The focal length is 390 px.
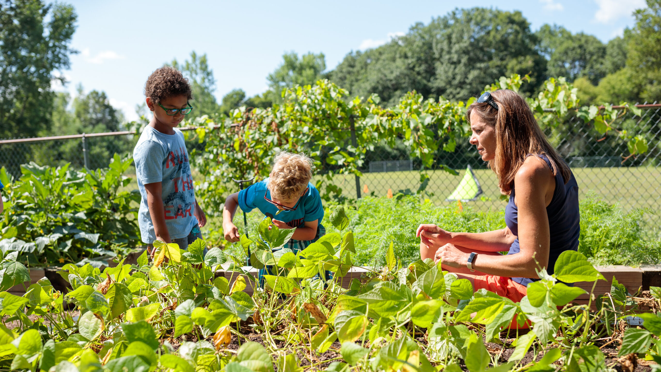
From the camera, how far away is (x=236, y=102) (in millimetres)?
55906

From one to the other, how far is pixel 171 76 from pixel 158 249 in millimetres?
1384

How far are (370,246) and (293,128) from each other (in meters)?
2.06

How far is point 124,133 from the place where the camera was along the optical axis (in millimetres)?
4484

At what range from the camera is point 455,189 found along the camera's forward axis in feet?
25.0

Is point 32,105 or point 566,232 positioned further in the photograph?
point 32,105

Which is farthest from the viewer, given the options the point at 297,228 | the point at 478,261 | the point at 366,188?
the point at 366,188

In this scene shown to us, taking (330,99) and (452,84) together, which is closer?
(330,99)

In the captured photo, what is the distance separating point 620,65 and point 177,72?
4837 centimetres

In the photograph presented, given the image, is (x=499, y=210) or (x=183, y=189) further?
(x=499, y=210)

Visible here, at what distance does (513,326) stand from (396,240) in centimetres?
119

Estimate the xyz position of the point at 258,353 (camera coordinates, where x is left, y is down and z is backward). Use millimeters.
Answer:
(118, 274, -646)

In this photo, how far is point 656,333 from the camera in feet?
2.33

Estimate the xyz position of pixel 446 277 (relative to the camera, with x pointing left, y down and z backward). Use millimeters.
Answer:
(-261, 206, -890)

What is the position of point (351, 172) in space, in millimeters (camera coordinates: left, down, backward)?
(-225, -144, -4270)

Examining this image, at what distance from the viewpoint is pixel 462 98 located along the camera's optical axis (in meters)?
35.6

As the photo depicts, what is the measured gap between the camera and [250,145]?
14.6ft

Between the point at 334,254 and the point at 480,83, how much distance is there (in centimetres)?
3820

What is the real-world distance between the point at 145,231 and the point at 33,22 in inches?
1215

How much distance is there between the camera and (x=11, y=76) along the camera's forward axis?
24.6 m

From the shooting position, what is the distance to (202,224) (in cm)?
260

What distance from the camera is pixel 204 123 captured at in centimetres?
477

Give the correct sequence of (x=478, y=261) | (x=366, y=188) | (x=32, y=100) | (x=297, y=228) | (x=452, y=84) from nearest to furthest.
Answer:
(x=478, y=261)
(x=297, y=228)
(x=366, y=188)
(x=32, y=100)
(x=452, y=84)
